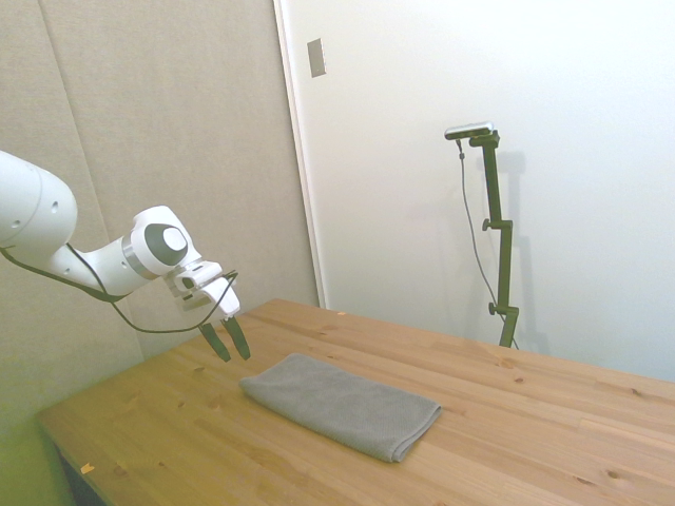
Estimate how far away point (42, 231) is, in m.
0.523
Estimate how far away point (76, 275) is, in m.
0.683
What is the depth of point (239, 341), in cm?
84.3
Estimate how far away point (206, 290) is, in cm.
78.5
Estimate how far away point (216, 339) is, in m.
0.908
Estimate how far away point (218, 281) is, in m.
0.803
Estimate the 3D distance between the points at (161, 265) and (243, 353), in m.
0.243
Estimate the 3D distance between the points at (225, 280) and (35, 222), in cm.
34.8
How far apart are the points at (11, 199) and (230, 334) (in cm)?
45.0
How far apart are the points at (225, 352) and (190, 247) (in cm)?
24.5
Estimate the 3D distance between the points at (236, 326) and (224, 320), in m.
0.029
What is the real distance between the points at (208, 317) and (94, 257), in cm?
23.4
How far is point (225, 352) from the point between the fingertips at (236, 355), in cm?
4.2
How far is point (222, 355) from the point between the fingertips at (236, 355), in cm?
4.3
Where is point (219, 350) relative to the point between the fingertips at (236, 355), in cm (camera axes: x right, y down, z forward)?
-4.2, -0.6, 2.1
